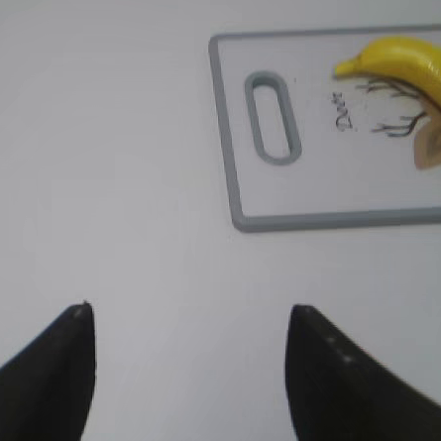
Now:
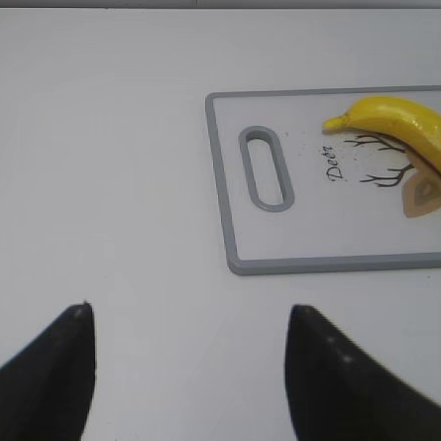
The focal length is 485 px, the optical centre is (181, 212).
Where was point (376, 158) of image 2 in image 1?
[388, 105]
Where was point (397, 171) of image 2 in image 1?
[410, 120]
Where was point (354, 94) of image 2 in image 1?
[367, 34]
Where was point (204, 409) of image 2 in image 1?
[208, 366]
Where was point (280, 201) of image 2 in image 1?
[287, 154]
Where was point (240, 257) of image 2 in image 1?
[245, 214]
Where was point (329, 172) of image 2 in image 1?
[338, 121]
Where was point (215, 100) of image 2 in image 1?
[219, 42]
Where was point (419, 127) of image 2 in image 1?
[436, 72]
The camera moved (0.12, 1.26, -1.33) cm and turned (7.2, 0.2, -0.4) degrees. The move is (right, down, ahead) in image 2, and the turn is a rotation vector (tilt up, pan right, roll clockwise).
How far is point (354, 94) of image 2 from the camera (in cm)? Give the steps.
Same point in image 1: (367, 34)
Lens distortion: small
With the camera's turn undone = (367, 34) rotated by (-7.2, -0.2, 0.4) degrees = (359, 102)
Shift in y = 102 - 94 = 8 px, too small to triangulate
Estimated depth: about 53.5 cm
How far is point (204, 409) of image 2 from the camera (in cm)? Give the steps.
Same point in image 1: (208, 366)
Lens distortion: small
With the camera's turn undone = (208, 366) rotated by (-7.2, -0.2, 0.4) degrees = (206, 436)
Shift in y = 436 - 409 = 27 px
Pixels from centre = 436 - 212 = 224 px
Depth = (focal length * move down - pixels from centre * move ahead) / shift = (485 * 1.26 - 224 * (-1.33)) / 27 = (611.1 - (-297.92)) / 27 = 909.02 / 27 = 33.7 cm
